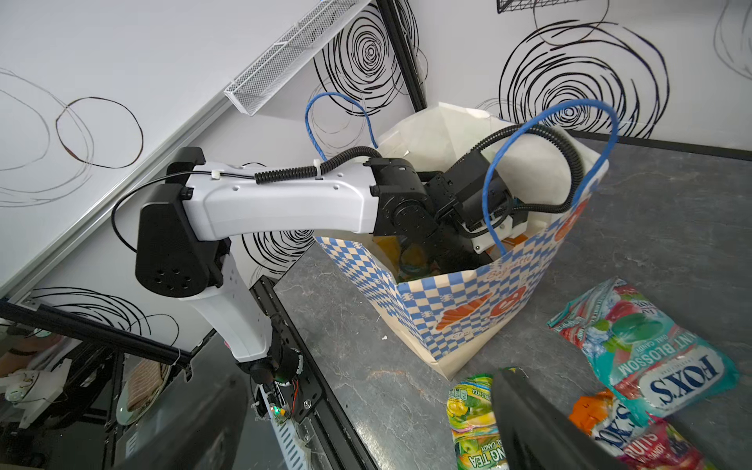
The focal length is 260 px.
Operator: Setting something down next to the teal packet near [656, 364] but not between the teal packet near [656, 364] and the green packet near [479, 451], which side of the teal packet near [656, 364] should it go, left or right?
Robot: right
Operator: Rotating the picture 90 degrees counterclockwise, which would sit farther right, the green packet near [479, 451] or the teal packet near [656, 364]?
Robot: the green packet
Operator: If the robot kept only the left half of the image, would the teal packet near [656, 364] still be visible?
Robot: no
